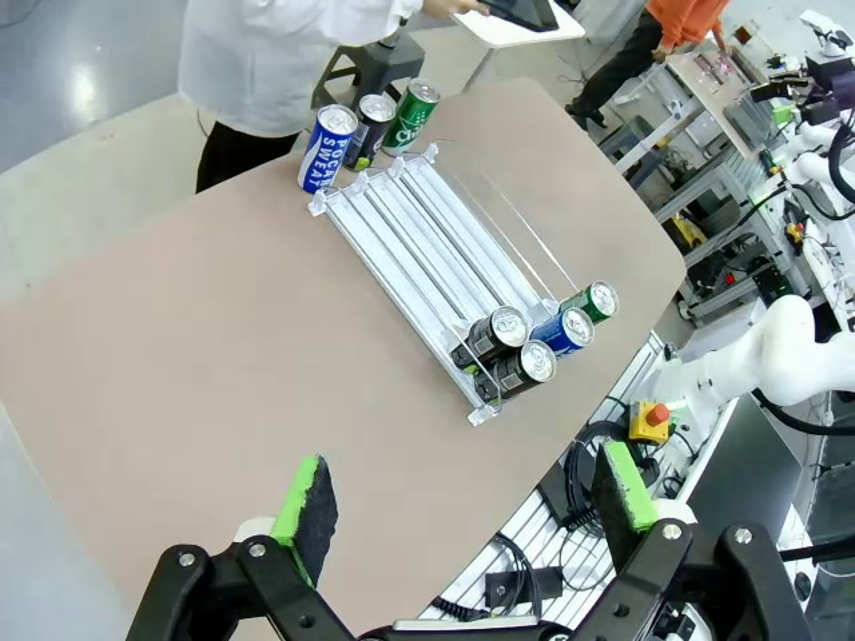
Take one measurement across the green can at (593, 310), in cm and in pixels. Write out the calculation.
Real span ≈ 4.7 cm
Endpoints: (581, 291), (600, 321)
Span in pixels = √((600 - 581)² + (321 - 291)²) = 36 px
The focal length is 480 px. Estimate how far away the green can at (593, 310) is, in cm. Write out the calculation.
Depth = focal length · real span / span in pixels = 480 · 4.7 / 36 = 62.7 cm
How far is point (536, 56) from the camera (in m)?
2.724
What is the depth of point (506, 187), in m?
0.832
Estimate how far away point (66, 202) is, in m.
1.294
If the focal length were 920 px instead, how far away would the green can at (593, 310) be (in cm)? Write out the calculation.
Depth = focal length · real span / span in pixels = 920 · 4.7 / 36 = 120.1 cm
